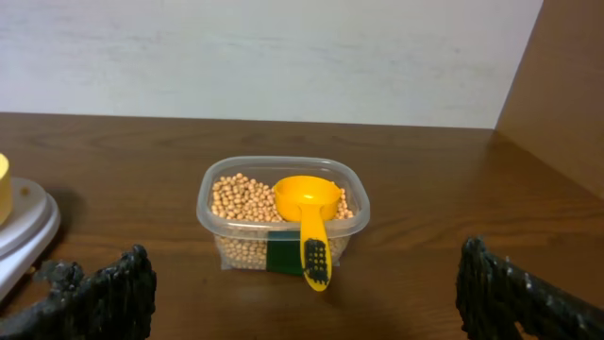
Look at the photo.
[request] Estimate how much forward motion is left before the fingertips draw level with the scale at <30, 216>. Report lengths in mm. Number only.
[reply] 174
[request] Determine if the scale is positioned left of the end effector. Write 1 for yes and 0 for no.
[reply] 1
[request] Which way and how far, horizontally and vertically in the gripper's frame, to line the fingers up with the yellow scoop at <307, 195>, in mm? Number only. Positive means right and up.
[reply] (+7, -85)
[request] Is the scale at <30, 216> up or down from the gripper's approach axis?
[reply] down
